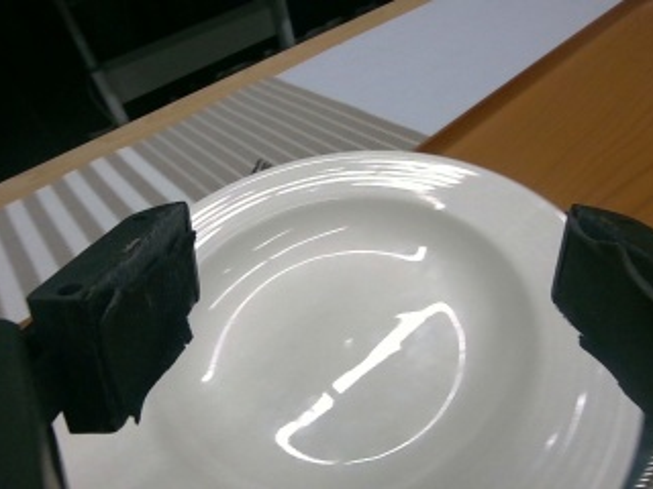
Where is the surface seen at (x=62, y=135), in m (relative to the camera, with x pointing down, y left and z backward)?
(-0.361, 0.871, -1.497)

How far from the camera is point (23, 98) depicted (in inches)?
54.68

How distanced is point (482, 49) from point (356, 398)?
0.361 m

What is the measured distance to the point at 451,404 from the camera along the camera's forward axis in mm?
162

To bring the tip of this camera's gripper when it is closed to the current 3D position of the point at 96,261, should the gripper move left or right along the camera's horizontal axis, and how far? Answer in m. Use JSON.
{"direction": "left", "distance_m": 0.048}

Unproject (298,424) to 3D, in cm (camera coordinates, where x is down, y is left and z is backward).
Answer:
(6.9, 1.0, -17.0)

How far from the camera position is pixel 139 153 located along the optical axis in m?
0.374

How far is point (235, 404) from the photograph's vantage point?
0.594 feet

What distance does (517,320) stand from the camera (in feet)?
0.547

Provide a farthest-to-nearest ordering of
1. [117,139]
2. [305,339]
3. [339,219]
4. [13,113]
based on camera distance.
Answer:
[13,113] > [117,139] > [339,219] > [305,339]

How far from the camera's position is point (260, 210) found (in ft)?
0.770

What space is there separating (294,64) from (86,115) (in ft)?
4.395

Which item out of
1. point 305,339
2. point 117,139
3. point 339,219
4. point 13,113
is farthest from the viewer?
point 13,113

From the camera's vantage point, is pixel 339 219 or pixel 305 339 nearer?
pixel 305 339

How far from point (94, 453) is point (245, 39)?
187.7 cm

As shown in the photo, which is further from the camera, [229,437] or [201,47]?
[201,47]

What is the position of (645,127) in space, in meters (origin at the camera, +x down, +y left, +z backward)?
(-0.074, -0.200, -0.266)

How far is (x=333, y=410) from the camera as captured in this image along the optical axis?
172mm

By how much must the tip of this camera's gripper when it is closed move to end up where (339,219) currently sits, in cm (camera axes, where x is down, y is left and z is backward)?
(-0.9, 0.3, -12.5)

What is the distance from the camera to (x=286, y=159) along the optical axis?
323mm

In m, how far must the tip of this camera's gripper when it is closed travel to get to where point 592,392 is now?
0.093

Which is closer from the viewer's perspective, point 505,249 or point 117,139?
point 505,249

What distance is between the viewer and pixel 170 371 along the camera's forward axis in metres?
0.188

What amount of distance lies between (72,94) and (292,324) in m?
1.593

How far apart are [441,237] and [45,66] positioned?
159.7cm

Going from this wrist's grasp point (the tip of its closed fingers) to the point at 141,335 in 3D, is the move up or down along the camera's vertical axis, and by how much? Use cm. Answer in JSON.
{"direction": "down", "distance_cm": 2.0}

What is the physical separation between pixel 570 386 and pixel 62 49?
168.4cm
